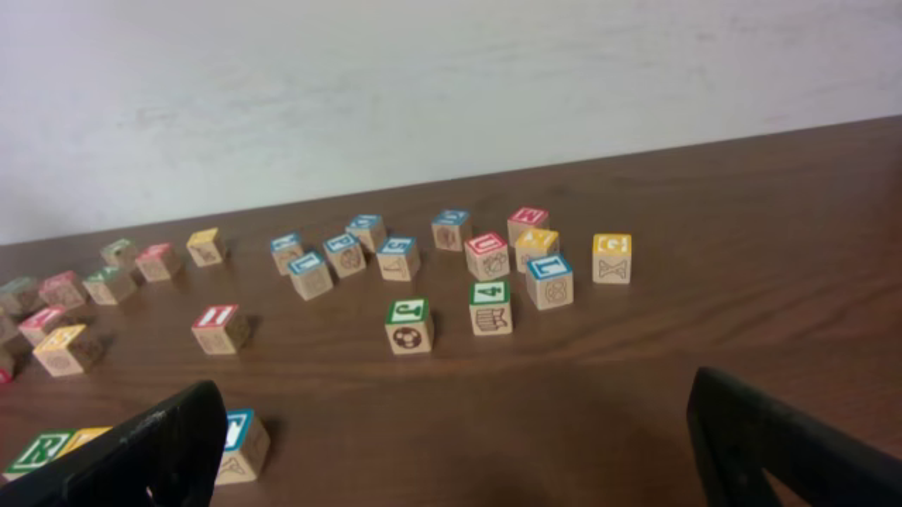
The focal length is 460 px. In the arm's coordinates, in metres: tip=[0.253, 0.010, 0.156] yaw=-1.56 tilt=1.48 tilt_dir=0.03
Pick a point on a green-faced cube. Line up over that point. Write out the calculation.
Green-faced cube: pixel (489, 293)
Going straight down, the gripper lands: below the image
Error right in the image: about 0.009 m
Error up in the image: about 0.223 m
Image right, in the arm's axes = (cos(yaw), sin(yaw)) = (cos(-1.56), sin(-1.56)) = (0.011, -1.000)
Image up, in the arm's axes = (-sin(yaw), cos(yaw)) = (1.000, 0.011)
Move = error right * image right + error up * image up = 0.009 * (0.011, -1.000) + 0.223 * (1.000, 0.011) = (0.223, -0.007) m
Goal = tip + move = (0.253, 0.010) + (0.223, -0.007) = (0.476, 0.003) m
Length of the move = sqrt(0.223^2 + (-0.007)^2) = 0.223 m
Lined up to begin with (within 0.02 m)? 0.223 >= 0.02, so no
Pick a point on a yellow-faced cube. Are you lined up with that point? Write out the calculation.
Yellow-faced cube: pixel (612, 245)
Going straight down, the gripper lands: below the image
Error right in the image: about 0.116 m
Error up in the image: about 0.270 m
Image right, in the arm's axes = (cos(yaw), sin(yaw)) = (cos(-1.56), sin(-1.56)) = (0.011, -1.000)
Image up, in the arm's axes = (-sin(yaw), cos(yaw)) = (1.000, 0.011)
Move = error right * image right + error up * image up = 0.116 * (0.011, -1.000) + 0.270 * (1.000, 0.011) = (0.271, -0.113) m
Goal = tip + move = (0.253, 0.010) + (0.271, -0.113) = (0.524, -0.103) m
Length of the move = sqrt(0.271^2 + (-0.113)^2) = 0.294 m
Lined up (within 0.02 m)? 0.294 >= 0.02, so no
